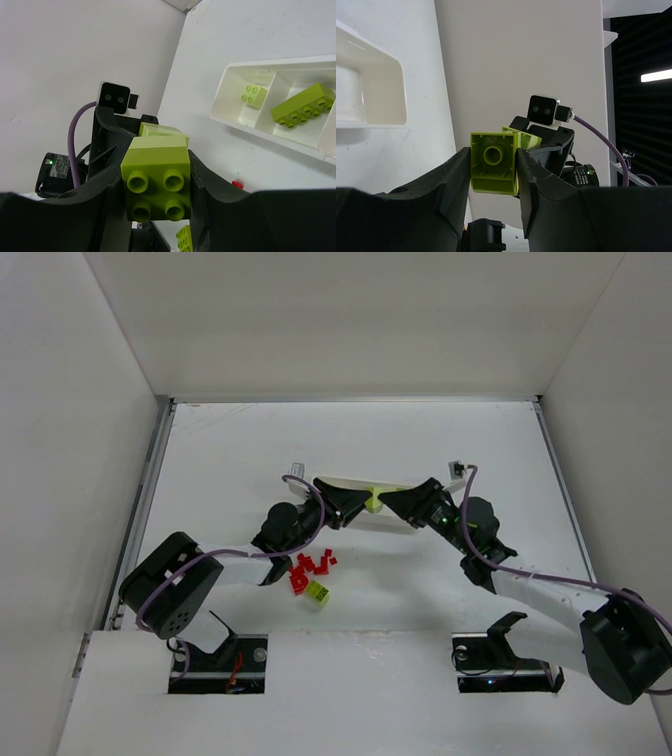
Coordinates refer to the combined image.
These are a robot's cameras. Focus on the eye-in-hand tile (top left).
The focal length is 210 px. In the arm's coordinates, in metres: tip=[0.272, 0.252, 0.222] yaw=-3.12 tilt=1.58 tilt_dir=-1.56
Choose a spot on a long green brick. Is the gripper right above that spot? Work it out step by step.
Long green brick: pixel (304, 105)
Going straight down, the gripper lands at: (325, 201)
Error right in the picture ≈ 0.046 m, after correcting for the viewing angle (in raw pixels, the point is left of the landing spot)
Error up in the picture ≈ 0.088 m
Picture right, in the arm's axes = (cos(yaw), sin(yaw)) = (cos(-3.12), sin(-3.12)) = (-1.000, -0.022)
Picture up, in the arm's axes = (-sin(yaw), cos(yaw)) = (0.022, -1.000)
Move = error right · picture right + error up · picture up = 0.046 · (-1.000, -0.022) + 0.088 · (0.022, -1.000) = (-0.044, -0.089) m
Goal = tip + move = (0.272, 0.252) + (-0.044, -0.089) = (0.228, 0.163) m
Length of the move = √((-0.044)² + (-0.089)²) = 0.099 m
Lined up (within 0.02 m)? 0.099 ≥ 0.02, so no
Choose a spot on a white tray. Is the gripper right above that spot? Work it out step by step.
White tray: pixel (223, 100)
Going straight down, the gripper lands at: (325, 201)
Error right in the picture ≈ -0.053 m
Error up in the picture ≈ 0.184 m
Picture right, in the arm's axes = (cos(yaw), sin(yaw)) = (cos(-3.12), sin(-3.12)) = (-1.000, -0.022)
Picture up, in the arm's axes = (-sin(yaw), cos(yaw)) = (0.022, -1.000)
Move = error right · picture right + error up · picture up = -0.053 · (-1.000, -0.022) + 0.184 · (0.022, -1.000) = (0.057, -0.183) m
Goal = tip + move = (0.272, 0.252) + (0.057, -0.183) = (0.329, 0.069) m
Length of the move = √(0.057² + (-0.183)²) = 0.192 m
Lined up (within 0.02 m)? 0.192 ≥ 0.02, so no
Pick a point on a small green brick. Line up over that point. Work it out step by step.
Small green brick: pixel (253, 94)
Going straight down, the gripper lands at: (325, 201)
Error right in the picture ≈ -0.011 m
Error up in the picture ≈ 0.169 m
Picture right, in the arm's axes = (cos(yaw), sin(yaw)) = (cos(-3.12), sin(-3.12)) = (-1.000, -0.022)
Picture up, in the arm's axes = (-sin(yaw), cos(yaw)) = (0.022, -1.000)
Move = error right · picture right + error up · picture up = -0.011 · (-1.000, -0.022) + 0.169 · (0.022, -1.000) = (0.015, -0.169) m
Goal = tip + move = (0.272, 0.252) + (0.015, -0.169) = (0.287, 0.083) m
Length of the move = √(0.015² + (-0.169)²) = 0.170 m
Lined up to begin with (within 0.02 m)? 0.170 ≥ 0.02, so no
